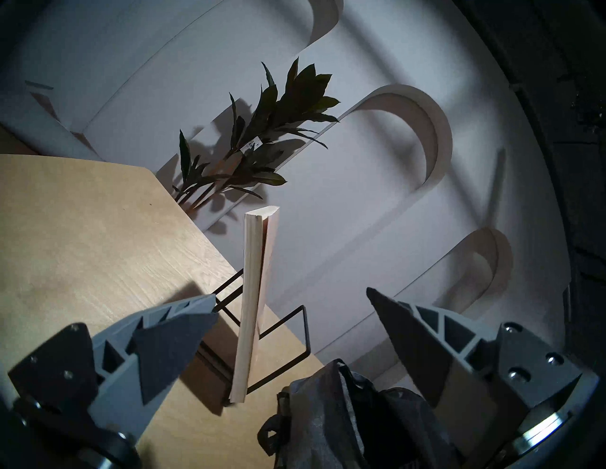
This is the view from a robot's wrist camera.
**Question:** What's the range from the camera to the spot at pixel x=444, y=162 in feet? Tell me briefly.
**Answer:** It's about 5.3 ft away.

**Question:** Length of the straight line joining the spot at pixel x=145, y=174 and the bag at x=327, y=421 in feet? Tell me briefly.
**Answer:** ~2.0 ft

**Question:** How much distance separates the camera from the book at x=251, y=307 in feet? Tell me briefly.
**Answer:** 0.7 ft.

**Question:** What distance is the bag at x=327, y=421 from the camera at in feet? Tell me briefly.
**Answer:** Maybe 0.9 ft.

